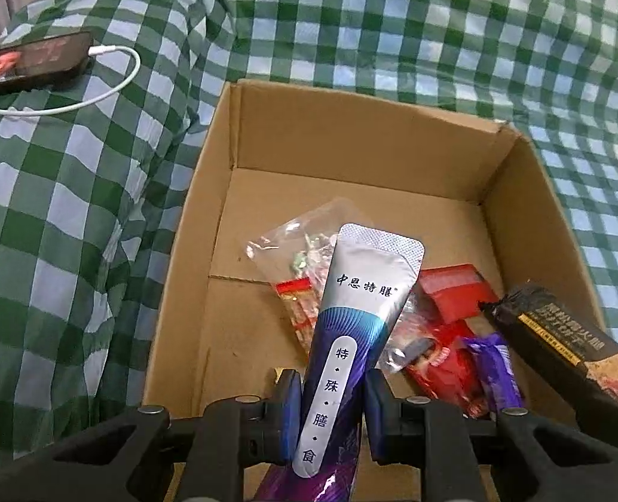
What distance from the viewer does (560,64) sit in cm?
57.5

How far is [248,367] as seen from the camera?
0.306 metres

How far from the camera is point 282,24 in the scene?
0.560 metres

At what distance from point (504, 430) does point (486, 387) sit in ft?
0.770

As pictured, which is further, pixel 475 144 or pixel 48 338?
pixel 475 144

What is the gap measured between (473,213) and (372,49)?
0.977ft

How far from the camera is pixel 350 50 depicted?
0.582 m

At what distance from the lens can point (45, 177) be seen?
0.254 meters

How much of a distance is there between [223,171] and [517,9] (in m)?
0.489

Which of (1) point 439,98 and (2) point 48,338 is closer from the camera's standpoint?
(2) point 48,338

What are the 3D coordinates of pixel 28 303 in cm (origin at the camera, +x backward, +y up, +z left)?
(-21.7, -2.8, 16.1)

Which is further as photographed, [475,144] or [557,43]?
[557,43]

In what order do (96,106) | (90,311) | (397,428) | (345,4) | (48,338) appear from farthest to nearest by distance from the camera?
(345,4), (96,106), (90,311), (48,338), (397,428)

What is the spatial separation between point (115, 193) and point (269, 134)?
0.150 meters

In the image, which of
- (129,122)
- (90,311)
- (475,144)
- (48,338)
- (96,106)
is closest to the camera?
(48,338)

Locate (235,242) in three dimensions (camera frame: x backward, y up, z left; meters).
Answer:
(-0.369, 0.007, 0.062)

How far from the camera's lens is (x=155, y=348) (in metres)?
0.202

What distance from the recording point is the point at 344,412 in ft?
0.425

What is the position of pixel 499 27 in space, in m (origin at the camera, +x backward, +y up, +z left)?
(-0.547, 0.330, -0.271)

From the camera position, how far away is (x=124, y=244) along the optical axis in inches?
13.38

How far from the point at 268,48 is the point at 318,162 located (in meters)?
0.266

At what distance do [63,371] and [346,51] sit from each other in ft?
1.758

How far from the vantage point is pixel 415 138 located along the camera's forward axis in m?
0.388
